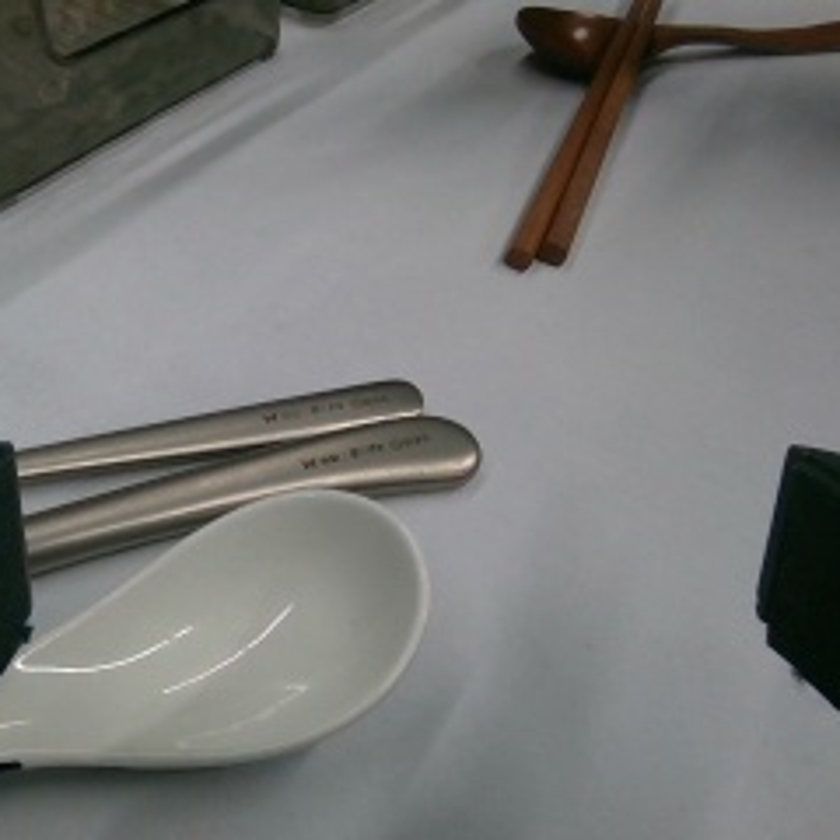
| longest side of the white ceramic spoon near (250, 642) | 6.6 cm |
| farther one between the white ceramic spoon near (250, 642) and the wooden spoon near (568, 36) | The wooden spoon |
